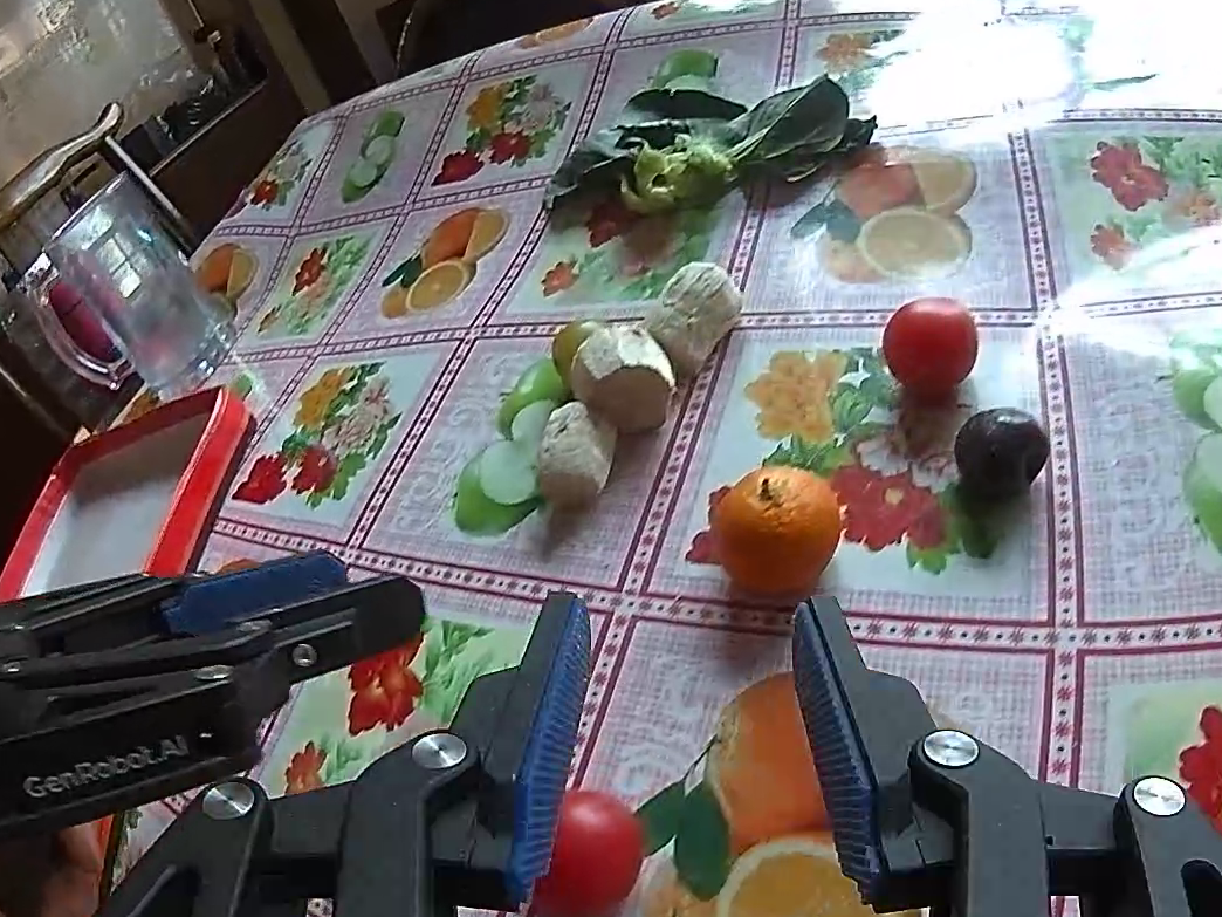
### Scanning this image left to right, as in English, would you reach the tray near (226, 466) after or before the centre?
Before.

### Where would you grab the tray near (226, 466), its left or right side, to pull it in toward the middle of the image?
Right.

